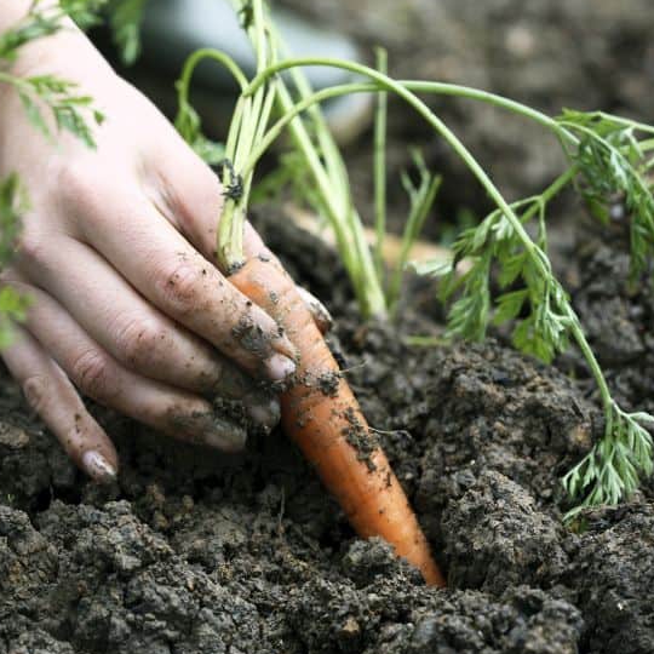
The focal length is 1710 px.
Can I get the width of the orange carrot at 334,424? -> ~2.5 centimeters
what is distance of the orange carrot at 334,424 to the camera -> ~62.4 centimeters
